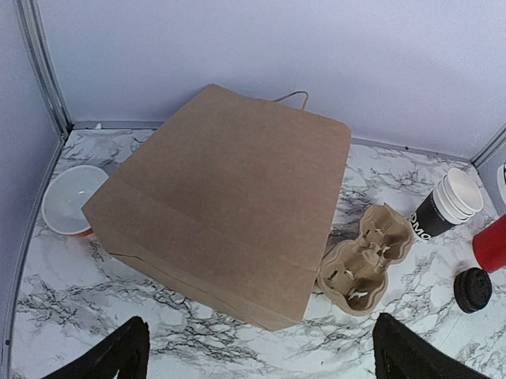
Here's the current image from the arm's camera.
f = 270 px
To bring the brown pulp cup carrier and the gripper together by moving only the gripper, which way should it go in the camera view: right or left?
right
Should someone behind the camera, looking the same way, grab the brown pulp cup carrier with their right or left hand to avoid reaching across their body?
right
